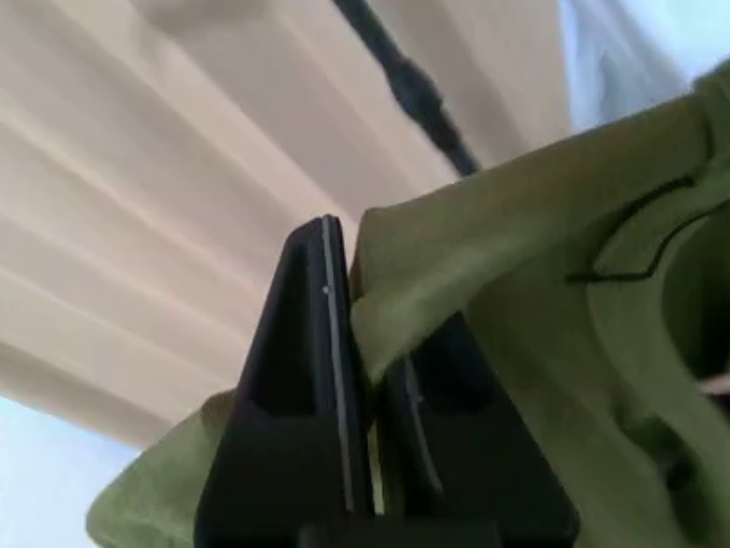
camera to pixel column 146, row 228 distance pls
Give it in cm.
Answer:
101.0
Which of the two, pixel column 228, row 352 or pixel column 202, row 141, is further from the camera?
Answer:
pixel column 228, row 352
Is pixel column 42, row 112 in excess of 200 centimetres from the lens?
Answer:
nope
